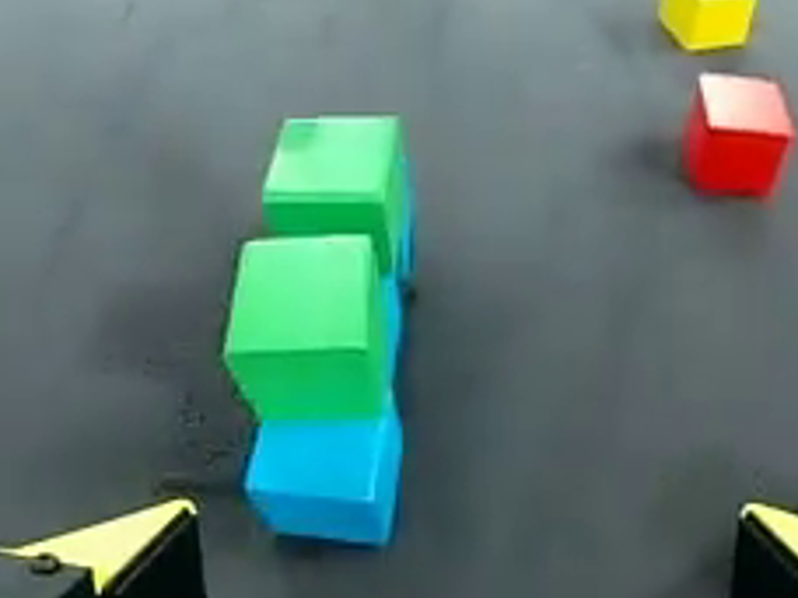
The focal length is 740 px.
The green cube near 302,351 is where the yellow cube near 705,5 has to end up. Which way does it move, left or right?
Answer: left
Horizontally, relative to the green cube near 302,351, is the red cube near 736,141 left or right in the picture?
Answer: right
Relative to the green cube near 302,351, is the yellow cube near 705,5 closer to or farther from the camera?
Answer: farther
